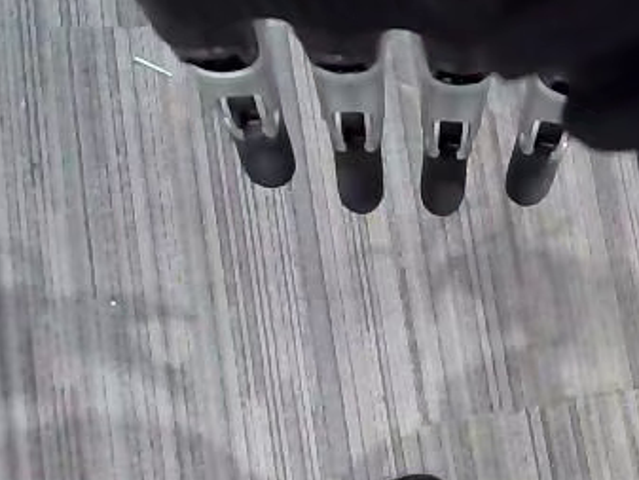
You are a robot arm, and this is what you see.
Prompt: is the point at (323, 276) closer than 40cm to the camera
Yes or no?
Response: No.

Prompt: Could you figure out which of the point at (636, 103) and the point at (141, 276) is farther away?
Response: point at (141, 276)

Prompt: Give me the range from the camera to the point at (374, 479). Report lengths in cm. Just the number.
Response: 57

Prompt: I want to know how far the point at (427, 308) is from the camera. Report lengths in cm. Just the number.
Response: 61

